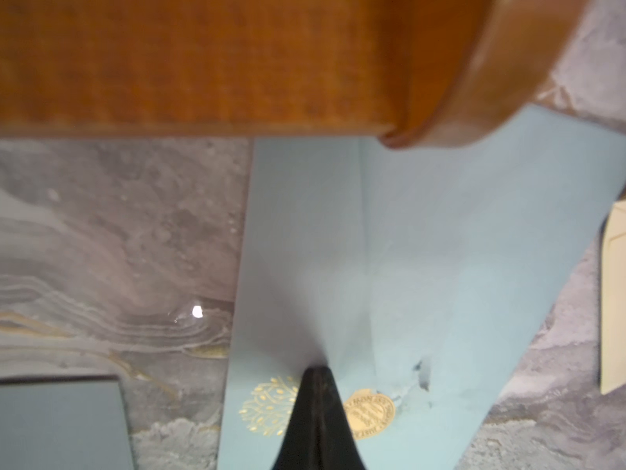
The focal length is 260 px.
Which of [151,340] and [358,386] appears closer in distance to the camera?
[151,340]

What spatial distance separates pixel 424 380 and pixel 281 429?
0.06m

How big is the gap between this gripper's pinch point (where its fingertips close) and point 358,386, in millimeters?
18

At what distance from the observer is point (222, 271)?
0.08 metres

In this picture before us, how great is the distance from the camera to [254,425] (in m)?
0.10

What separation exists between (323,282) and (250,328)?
0.088 feet

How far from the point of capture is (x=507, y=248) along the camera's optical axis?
0.09 meters

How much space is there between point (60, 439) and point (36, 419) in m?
0.01

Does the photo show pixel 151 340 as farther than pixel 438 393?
No

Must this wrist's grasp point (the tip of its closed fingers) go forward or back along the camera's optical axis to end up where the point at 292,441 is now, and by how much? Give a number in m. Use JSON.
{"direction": "back", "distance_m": 0.032}

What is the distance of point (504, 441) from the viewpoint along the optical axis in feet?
0.45

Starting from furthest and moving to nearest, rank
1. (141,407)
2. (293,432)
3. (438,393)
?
1. (438,393)
2. (141,407)
3. (293,432)

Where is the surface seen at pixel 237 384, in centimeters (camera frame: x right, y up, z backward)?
(-2.6, -4.9, -9.3)

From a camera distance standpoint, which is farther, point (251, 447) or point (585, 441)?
point (585, 441)

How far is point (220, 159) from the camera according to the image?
6.4cm

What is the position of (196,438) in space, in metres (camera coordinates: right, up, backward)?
(-0.044, -0.072, -0.101)

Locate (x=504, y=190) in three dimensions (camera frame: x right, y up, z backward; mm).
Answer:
(58, 13, -78)

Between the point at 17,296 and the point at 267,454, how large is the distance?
10.0cm

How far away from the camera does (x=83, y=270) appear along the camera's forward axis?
0.229 feet

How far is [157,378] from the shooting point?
0.09 m

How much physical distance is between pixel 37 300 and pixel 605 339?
0.21 meters

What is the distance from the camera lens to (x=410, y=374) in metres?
0.10

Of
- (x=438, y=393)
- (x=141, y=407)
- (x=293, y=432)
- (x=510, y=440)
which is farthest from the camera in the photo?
(x=510, y=440)

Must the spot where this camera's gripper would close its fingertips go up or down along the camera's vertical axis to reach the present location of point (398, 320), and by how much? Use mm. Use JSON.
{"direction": "up", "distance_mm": 21}

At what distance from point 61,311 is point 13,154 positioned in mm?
39

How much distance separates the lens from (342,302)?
8.6 cm

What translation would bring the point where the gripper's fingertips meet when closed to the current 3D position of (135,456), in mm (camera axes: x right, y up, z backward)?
(-68, -28, -4)
